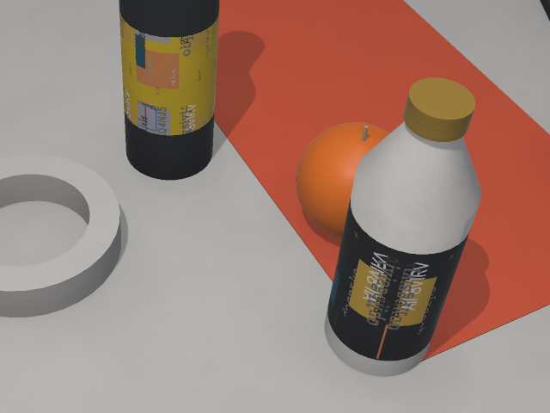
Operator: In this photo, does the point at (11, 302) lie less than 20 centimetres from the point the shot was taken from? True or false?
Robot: false
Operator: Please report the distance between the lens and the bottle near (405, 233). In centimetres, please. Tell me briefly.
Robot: About 41.4 centimetres from the camera.
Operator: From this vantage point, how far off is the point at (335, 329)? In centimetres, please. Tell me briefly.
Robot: About 49.3 centimetres from the camera.
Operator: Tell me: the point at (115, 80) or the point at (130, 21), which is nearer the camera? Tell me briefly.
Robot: the point at (130, 21)
